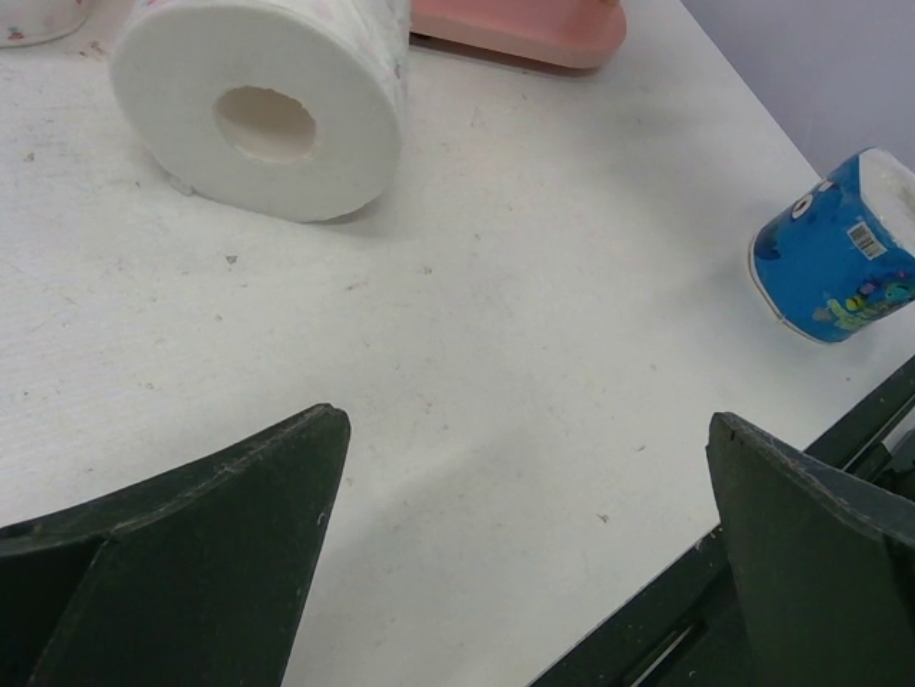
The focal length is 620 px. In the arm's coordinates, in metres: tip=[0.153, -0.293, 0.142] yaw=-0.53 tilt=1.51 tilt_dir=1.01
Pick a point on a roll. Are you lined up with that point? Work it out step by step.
Roll: at (260, 82)
Where the gripper would land if lowered straight down: (370, 560)
Gap right in the image ≈ -0.093 m
Gap up in the image ≈ 0.145 m
Image right, in the arm's axes = (cos(yaw), sin(yaw)) = (cos(-0.53), sin(-0.53)) = (0.863, -0.506)
Image up, in the arm's axes = (-sin(yaw), cos(yaw)) = (0.506, 0.863)
Move = gap right × image right + gap up × image up = -0.093 × (0.863, -0.506) + 0.145 × (0.506, 0.863) = (-0.007, 0.172) m
Target = tip + move = (0.153, -0.293) + (-0.007, 0.172) = (0.146, -0.121) m
Distance to move = √((-0.007)² + 0.172²) = 0.172 m
Lined up (within 0.02 m)? 0.172 ≥ 0.02, so no
